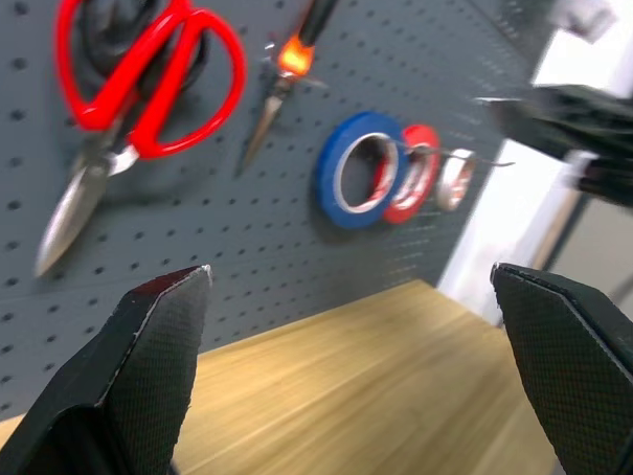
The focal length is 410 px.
Point x=524, y=303 and point x=3, y=96 differ in depth, and the closer of them is point x=524, y=303.
From the viewpoint of this photo, point x=7, y=330 is 25.0 cm away.
In this image, point x=334, y=381 is behind point x=40, y=289 by roughly 16.8 cm.
As for point x=353, y=44 and point x=447, y=357, the farther away is point x=447, y=357.
The distance of point x=353, y=44 from point x=40, y=289 is about 29.2 cm.
